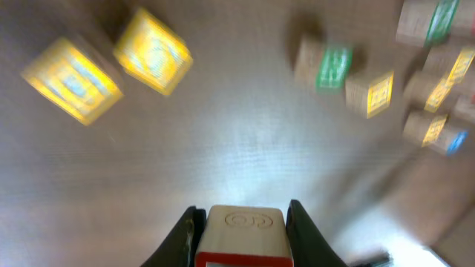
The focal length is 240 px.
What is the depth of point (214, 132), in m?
0.222
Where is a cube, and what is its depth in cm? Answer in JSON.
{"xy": [152, 53], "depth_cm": 13.8}
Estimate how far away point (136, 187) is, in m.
0.219
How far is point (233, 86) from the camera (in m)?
0.204
